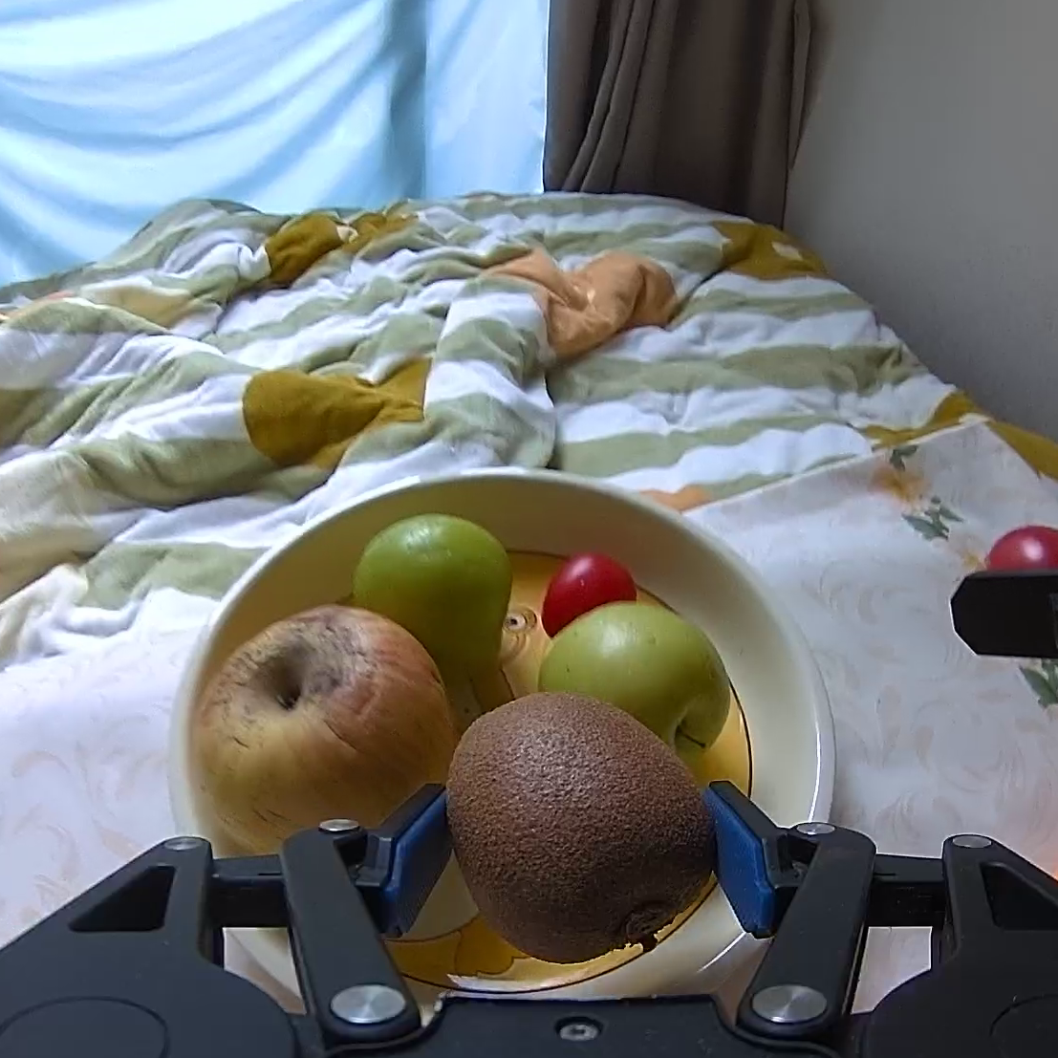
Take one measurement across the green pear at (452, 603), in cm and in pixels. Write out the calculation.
Physical size ≈ 5.4 cm
Opposite edges: (389, 526), (500, 661)
Size in pixels = √((500 − 389)² + (661 − 526)²) = 175 px
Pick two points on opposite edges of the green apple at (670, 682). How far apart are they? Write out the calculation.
Physical size ≈ 5.3 cm
Opposite edges: (562, 631), (730, 710)
Size in pixels = √((730 − 562)² + (710 − 631)²) = 186 px
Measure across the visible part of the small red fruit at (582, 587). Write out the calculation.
Physical size ≈ 3.1 cm
Opposite edges: (542, 605), (625, 569)
Size in pixels = √((625 − 542)² + (605 − 569)²) = 90 px
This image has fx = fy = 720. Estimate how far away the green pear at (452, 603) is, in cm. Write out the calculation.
Depth = focal length × physical size / size in pixels = 720 × 5.4 / 175 = 22.2 cm
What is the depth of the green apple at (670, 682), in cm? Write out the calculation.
Depth = focal length × physical size / size in pixels = 720 × 5.3 / 186 = 20.5 cm
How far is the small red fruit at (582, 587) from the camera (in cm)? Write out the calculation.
Depth = focal length × physical size / size in pixels = 720 × 3.1 / 90 = 24.8 cm
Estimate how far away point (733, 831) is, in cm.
11.8
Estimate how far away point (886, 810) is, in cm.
22.3
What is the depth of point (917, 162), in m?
0.79
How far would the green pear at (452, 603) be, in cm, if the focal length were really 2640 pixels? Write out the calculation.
Depth = focal length × physical size / size in pixels = 2640 × 5.4 / 175 = 81.5 cm
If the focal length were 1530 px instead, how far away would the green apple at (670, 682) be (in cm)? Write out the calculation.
Depth = focal length × physical size / size in pixels = 1530 × 5.3 / 186 = 43.6 cm
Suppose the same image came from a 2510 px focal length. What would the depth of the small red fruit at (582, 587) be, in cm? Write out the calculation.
Depth = focal length × physical size / size in pixels = 2510 × 3.1 / 90 = 86.5 cm
